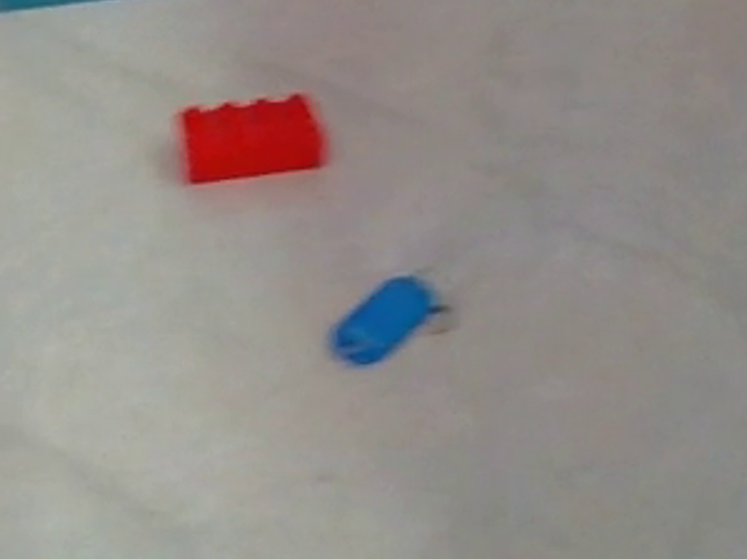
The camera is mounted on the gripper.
Suppose a caption reads 'the red brick at (x=251, y=138) appears on the right side of the blue key at (x=385, y=315)'. Is the caption correct?
Answer:
no
To set a cup down right next to the red brick at (x=251, y=138), which side of the image should it go on, right or left?
Answer:
left
